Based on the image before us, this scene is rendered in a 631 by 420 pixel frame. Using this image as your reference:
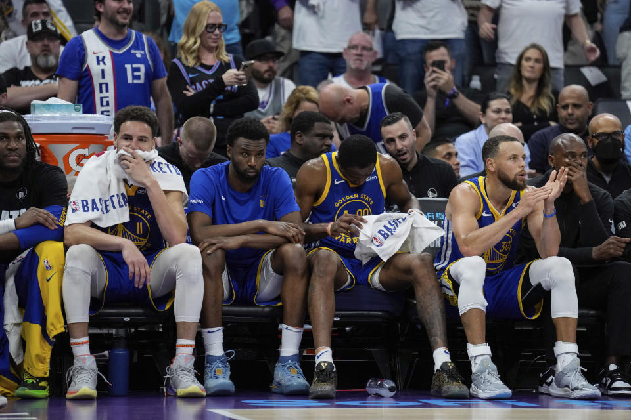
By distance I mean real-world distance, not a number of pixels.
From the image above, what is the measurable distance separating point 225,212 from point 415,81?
7523mm

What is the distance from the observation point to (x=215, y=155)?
13680mm

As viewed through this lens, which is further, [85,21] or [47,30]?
[85,21]

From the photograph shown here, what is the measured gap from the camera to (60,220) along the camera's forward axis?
10742 millimetres

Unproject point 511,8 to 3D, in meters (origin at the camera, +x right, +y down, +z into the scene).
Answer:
(2.05, -2.11, 19.56)

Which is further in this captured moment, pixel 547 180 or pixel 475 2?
pixel 475 2

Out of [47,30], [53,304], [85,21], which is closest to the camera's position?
[53,304]

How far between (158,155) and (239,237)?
1.29 m

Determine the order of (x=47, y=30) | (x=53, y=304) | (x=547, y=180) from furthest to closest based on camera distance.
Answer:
(x=47, y=30) > (x=547, y=180) > (x=53, y=304)

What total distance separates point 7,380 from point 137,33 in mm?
4542

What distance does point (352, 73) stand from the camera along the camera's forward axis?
1780cm

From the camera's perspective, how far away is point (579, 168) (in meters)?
12.4

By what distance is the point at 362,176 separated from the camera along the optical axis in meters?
11.8

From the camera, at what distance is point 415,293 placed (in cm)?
1099

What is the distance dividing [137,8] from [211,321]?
943 centimetres

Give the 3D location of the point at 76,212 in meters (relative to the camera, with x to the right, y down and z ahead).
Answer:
(-1.34, 0.01, 10.52)

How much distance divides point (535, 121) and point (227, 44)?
3.14m

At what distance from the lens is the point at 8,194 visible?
1087cm

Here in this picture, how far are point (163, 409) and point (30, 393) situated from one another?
1110 millimetres

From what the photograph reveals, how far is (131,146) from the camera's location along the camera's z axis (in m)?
10.8

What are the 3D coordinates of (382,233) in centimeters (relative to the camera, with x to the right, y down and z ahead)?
(41, 15, 1141)

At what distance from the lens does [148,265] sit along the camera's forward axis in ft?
34.6

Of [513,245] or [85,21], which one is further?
[85,21]
